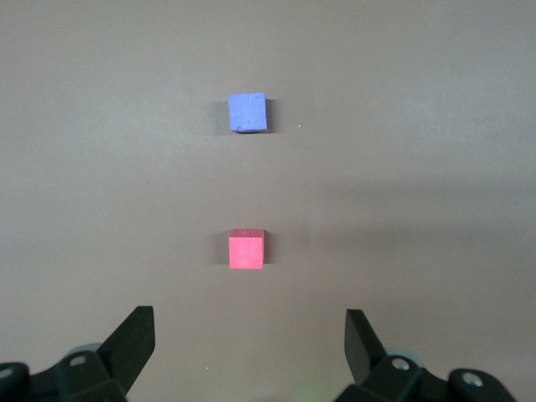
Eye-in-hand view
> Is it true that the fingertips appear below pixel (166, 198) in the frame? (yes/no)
yes
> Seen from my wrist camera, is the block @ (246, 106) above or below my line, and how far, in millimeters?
191mm up
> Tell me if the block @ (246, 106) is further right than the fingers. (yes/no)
no
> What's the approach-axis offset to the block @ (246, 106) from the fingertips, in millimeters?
roughly 393mm
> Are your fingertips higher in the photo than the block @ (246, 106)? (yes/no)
no
